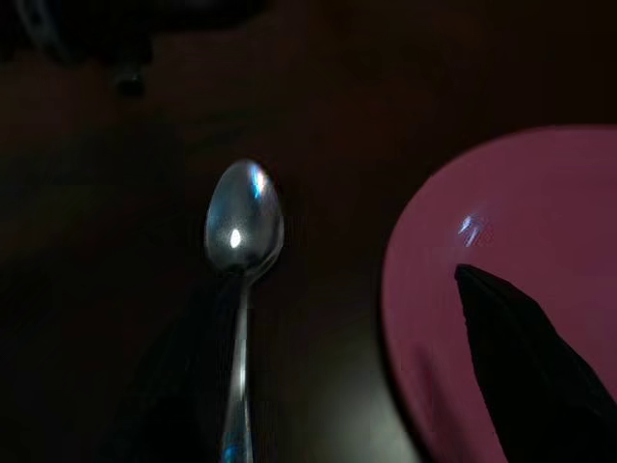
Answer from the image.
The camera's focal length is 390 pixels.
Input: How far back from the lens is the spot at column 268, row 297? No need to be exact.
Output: 7 in.
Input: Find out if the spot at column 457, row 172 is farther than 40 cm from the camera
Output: No.
